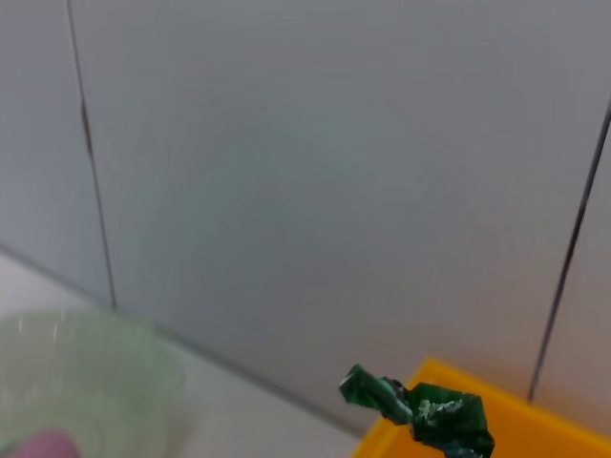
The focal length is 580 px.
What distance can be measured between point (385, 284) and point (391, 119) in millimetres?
116

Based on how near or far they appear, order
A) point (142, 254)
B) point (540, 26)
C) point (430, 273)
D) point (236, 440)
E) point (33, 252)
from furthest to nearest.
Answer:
1. point (33, 252)
2. point (142, 254)
3. point (236, 440)
4. point (430, 273)
5. point (540, 26)

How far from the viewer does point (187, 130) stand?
0.436 meters

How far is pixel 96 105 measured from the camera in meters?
0.484

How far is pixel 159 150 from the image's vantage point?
0.463 metres

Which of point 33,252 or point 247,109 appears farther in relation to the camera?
point 33,252

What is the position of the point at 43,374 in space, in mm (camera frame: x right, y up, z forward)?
(-228, -123, 496)

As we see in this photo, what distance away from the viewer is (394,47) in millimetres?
325

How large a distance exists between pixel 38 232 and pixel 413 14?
1.577 ft

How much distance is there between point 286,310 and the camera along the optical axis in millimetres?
457

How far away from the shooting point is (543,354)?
355 mm

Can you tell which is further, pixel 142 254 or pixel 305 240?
pixel 142 254

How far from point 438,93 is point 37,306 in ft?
1.610

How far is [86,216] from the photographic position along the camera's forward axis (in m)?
0.560

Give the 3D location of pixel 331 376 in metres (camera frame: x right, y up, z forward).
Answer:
(0.016, -0.117, 0.461)

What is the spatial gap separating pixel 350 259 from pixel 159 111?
187mm

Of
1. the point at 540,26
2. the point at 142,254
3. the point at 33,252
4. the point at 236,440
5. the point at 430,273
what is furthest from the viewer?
the point at 33,252

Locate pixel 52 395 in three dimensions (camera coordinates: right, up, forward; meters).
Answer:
(-0.218, -0.139, 0.490)

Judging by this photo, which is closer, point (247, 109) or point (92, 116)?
point (247, 109)

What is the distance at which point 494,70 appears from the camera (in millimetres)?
302

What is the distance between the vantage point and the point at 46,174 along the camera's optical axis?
1.867 ft

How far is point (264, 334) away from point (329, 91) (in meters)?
0.221

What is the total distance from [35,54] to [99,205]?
14.0 cm
